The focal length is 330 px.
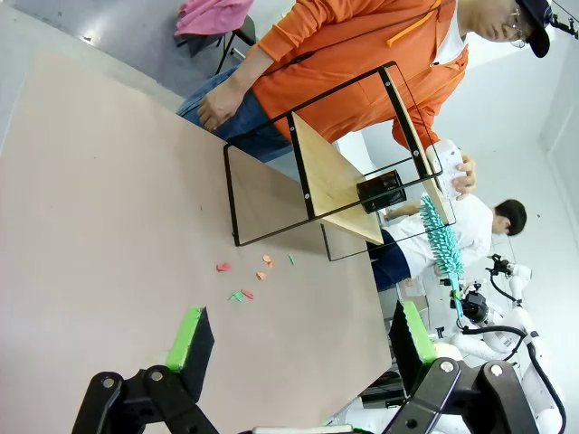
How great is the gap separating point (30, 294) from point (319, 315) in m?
0.618

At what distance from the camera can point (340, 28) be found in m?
0.604

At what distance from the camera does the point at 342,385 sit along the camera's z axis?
730mm

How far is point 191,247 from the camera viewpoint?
464 millimetres

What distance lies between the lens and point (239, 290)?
1.737ft

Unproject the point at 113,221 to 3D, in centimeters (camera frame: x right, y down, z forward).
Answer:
(-22.3, -1.5, 35.7)

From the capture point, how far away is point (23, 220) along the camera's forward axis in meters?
0.248

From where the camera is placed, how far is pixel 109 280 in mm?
325

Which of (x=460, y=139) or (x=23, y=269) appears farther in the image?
(x=460, y=139)

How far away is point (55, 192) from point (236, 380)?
35.2cm

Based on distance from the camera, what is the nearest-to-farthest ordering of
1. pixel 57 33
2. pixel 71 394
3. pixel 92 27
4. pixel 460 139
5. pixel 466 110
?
1. pixel 71 394
2. pixel 57 33
3. pixel 92 27
4. pixel 466 110
5. pixel 460 139

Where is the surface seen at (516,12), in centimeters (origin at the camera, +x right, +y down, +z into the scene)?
(54.2, -54.6, 53.5)

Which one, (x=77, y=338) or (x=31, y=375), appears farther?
(x=77, y=338)

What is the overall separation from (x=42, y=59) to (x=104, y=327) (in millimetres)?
358

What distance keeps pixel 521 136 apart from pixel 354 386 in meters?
3.387

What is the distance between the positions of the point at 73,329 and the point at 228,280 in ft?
0.899

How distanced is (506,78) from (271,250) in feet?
8.663

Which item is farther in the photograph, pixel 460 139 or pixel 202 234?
pixel 460 139

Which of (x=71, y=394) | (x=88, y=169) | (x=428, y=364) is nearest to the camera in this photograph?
(x=428, y=364)

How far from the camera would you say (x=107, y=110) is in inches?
15.25

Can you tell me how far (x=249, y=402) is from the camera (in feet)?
1.466

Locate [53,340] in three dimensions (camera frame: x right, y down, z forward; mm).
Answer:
(-233, 103, 242)

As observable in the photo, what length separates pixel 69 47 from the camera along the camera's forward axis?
1.105 meters
